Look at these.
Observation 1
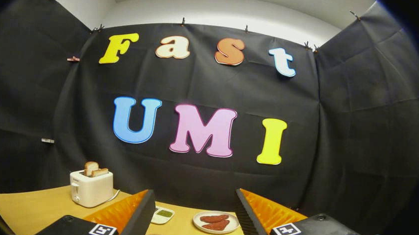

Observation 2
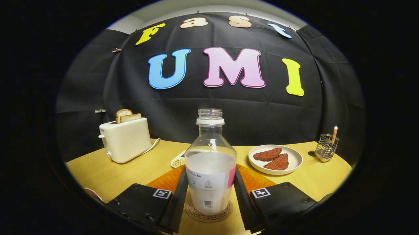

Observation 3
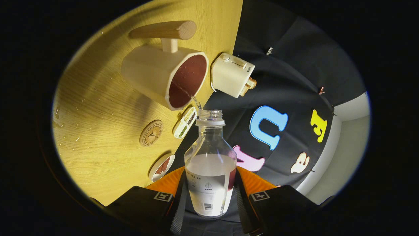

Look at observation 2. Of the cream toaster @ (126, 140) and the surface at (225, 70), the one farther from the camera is the surface at (225, 70).
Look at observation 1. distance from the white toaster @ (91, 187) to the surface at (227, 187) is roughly 68.5 cm
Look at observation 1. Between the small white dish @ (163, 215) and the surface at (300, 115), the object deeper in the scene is the surface at (300, 115).
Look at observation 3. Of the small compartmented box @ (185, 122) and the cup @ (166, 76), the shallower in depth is the cup.
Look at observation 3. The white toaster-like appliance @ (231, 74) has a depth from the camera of 39.2 cm.
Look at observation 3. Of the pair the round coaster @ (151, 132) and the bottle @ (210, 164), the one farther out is the round coaster.
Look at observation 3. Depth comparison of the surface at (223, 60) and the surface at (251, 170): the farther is the surface at (251, 170).
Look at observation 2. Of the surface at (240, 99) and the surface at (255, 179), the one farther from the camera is the surface at (240, 99).
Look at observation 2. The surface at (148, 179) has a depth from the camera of 21.8 cm.
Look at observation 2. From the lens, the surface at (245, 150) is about 41.1 cm away.
